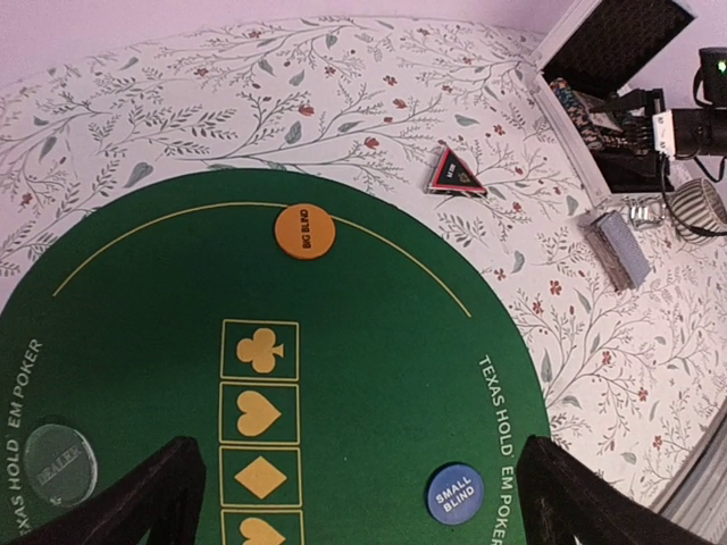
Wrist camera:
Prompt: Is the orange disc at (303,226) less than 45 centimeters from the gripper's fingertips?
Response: yes

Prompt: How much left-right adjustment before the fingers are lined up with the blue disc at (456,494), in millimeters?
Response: right by 71 millimeters

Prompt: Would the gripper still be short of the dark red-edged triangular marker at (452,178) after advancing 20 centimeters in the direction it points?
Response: yes

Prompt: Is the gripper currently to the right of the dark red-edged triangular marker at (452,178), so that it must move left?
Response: no

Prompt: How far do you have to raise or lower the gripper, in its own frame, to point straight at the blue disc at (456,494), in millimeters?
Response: down by 175 millimeters

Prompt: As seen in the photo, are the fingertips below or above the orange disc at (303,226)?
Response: below

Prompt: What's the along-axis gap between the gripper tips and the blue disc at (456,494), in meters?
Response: 0.091 meters

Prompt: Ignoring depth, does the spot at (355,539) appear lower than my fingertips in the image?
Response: yes

